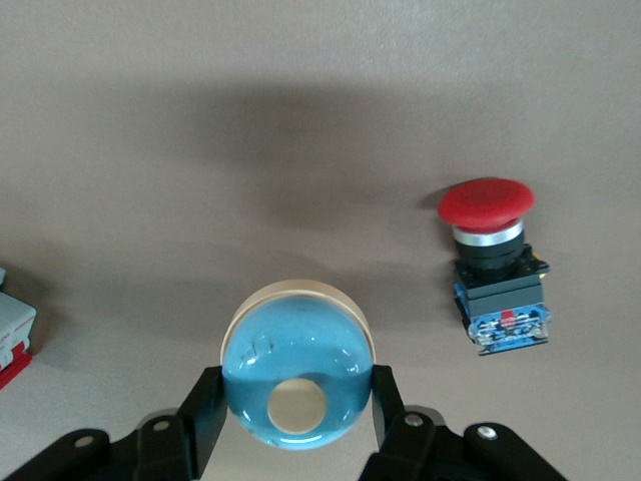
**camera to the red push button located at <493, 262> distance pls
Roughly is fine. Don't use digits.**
Seventeen centimetres.

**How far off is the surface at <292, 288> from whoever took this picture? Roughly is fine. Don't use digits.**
Sixteen centimetres.

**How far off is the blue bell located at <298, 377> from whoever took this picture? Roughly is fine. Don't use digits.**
Thirteen centimetres.

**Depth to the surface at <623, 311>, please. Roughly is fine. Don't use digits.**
Twenty centimetres.

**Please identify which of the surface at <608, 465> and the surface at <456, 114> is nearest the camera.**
The surface at <456, 114>.

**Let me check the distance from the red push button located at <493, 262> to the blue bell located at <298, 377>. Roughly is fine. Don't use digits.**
Nine centimetres.

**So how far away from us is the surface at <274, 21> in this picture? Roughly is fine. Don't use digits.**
Sixteen centimetres.

